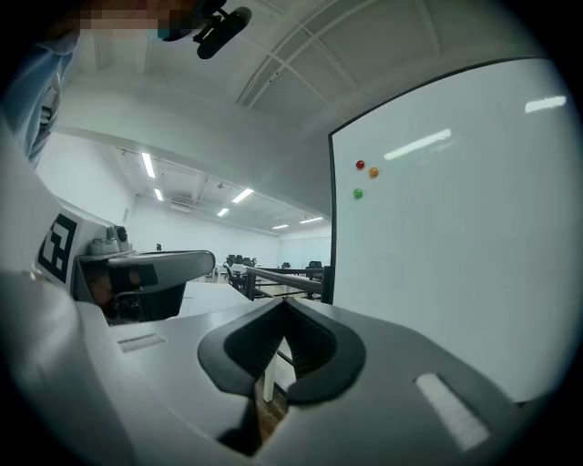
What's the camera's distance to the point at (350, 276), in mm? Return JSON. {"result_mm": 368}
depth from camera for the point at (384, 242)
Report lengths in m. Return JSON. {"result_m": 0.309}
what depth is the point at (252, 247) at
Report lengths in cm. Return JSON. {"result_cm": 571.8}
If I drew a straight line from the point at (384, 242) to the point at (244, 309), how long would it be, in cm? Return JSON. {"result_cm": 35.3}
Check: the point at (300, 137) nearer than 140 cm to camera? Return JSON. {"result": false}
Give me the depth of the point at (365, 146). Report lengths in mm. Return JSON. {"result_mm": 388}
